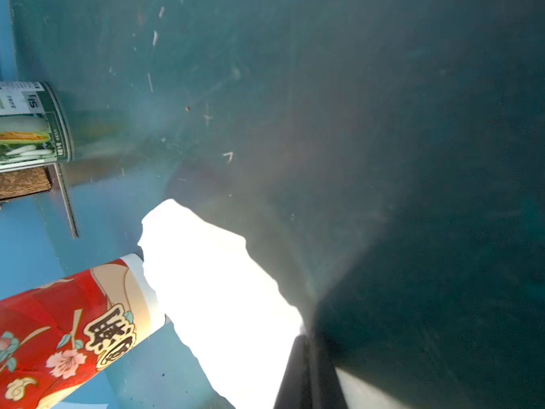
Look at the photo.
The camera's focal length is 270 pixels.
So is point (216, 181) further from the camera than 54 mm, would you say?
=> Yes.
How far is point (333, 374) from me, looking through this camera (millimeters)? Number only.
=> 75
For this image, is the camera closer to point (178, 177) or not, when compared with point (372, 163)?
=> No.
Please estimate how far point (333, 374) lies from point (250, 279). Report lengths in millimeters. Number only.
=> 47
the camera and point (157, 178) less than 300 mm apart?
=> Yes.
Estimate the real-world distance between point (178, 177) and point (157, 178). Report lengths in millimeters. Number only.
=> 24
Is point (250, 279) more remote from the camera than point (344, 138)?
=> Yes.
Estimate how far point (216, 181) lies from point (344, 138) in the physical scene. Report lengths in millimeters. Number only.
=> 60
